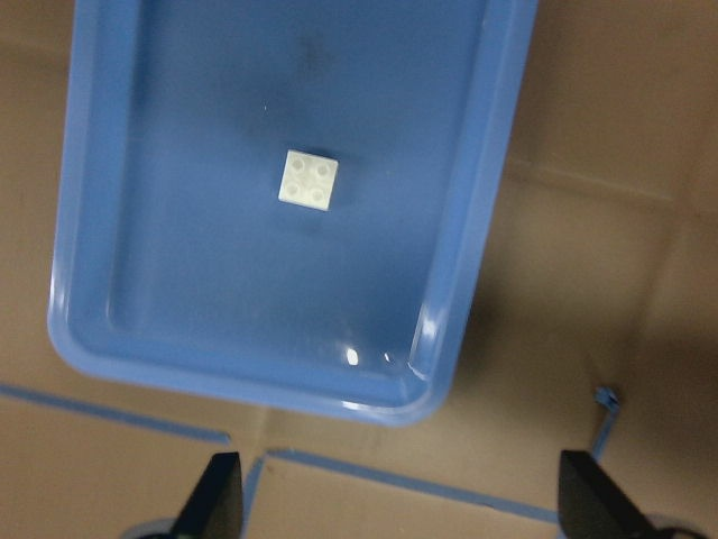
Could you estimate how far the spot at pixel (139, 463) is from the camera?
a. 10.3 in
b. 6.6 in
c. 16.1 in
c.
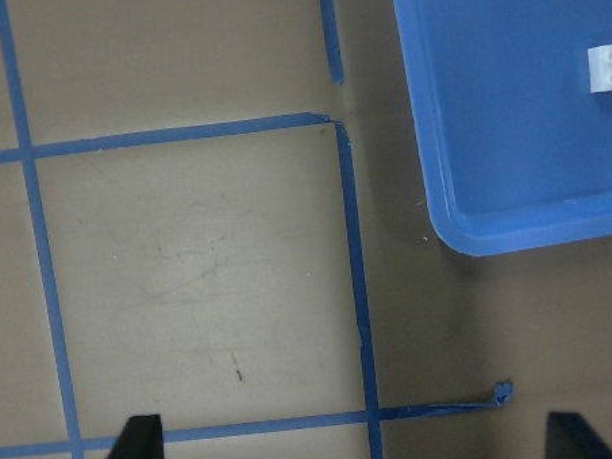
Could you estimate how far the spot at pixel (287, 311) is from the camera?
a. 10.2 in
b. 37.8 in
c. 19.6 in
c.
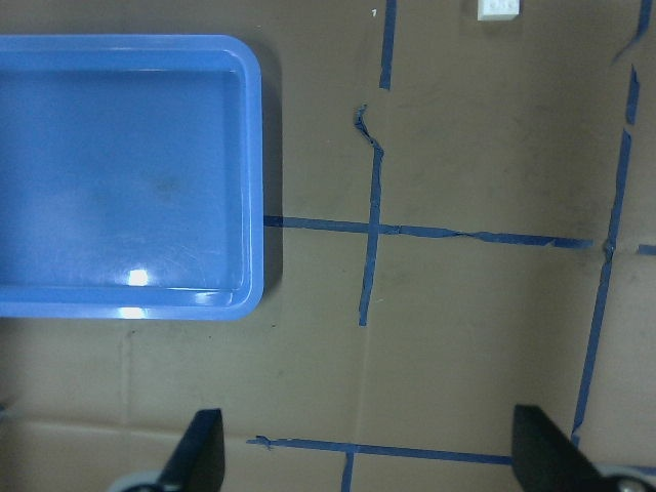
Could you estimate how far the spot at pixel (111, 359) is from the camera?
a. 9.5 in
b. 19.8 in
b.
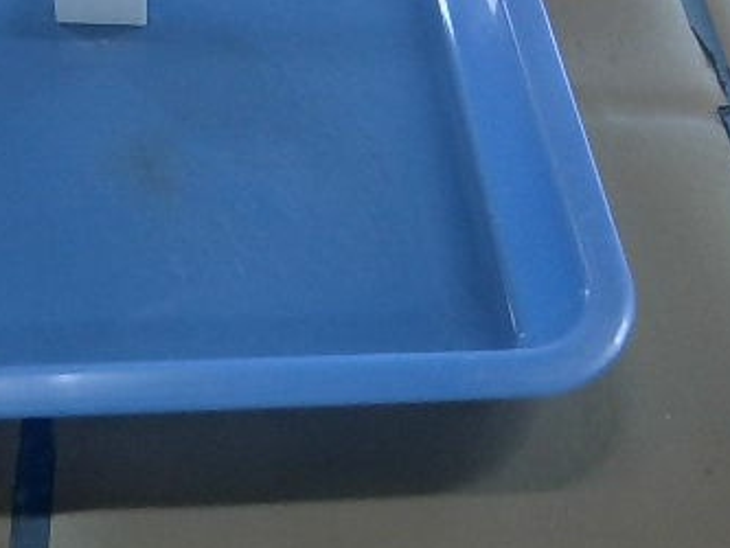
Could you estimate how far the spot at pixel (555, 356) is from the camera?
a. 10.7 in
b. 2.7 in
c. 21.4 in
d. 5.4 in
a.
